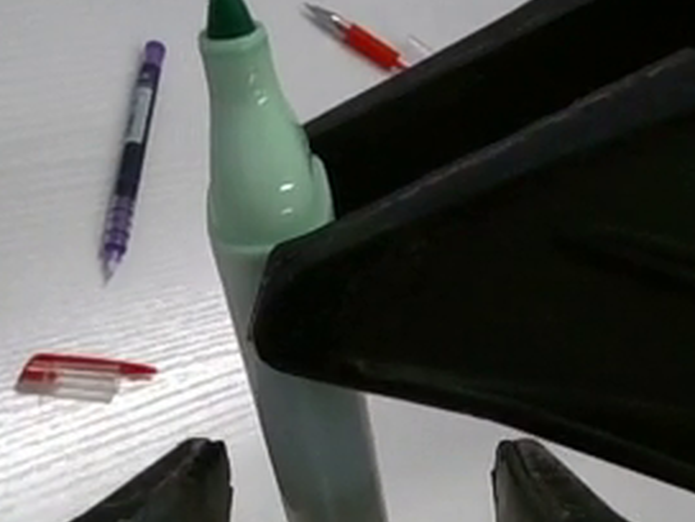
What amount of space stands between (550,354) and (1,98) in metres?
0.36

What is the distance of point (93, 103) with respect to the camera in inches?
17.27

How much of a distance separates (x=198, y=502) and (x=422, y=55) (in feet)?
1.44

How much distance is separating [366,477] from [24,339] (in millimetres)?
272

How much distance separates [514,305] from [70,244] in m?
0.32

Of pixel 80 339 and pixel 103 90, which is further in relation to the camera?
pixel 103 90

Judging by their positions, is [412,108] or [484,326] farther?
[412,108]

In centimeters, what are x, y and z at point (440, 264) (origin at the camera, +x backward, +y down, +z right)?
(-10.7, 0.1, 1.0)

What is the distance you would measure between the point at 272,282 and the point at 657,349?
1.74 inches

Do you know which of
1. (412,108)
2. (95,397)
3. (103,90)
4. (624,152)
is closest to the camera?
(624,152)

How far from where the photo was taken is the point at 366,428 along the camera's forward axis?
0.13 metres

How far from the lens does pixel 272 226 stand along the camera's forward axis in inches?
4.47

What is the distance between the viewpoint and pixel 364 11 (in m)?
0.54

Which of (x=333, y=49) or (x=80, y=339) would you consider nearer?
(x=80, y=339)

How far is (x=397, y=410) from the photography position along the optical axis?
0.43 meters

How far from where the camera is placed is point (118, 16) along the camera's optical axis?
0.47 metres

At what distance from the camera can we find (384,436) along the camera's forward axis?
0.42 m

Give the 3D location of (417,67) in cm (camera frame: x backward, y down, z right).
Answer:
(-13.4, -2.5, 0.9)

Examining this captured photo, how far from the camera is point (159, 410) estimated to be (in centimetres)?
38.6

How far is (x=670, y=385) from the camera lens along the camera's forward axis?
0.11 m

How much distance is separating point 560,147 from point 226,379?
1.036 ft

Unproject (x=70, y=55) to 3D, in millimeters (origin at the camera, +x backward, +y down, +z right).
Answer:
(-445, -88, -119)

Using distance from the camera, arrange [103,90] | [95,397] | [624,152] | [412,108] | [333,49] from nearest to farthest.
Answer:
[624,152], [412,108], [95,397], [103,90], [333,49]
